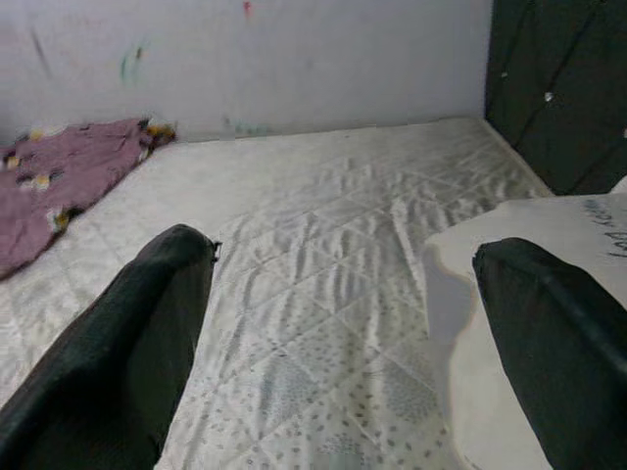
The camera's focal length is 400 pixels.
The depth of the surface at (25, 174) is 126.0 cm.
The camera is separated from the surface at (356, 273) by 68.5 cm.
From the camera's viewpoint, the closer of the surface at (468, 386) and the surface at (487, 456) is the surface at (487, 456).
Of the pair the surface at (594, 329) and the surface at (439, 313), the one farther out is the surface at (439, 313).
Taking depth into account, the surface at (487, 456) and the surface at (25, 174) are 145.8 cm apart.
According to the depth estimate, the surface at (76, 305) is 70.5 cm from the camera.
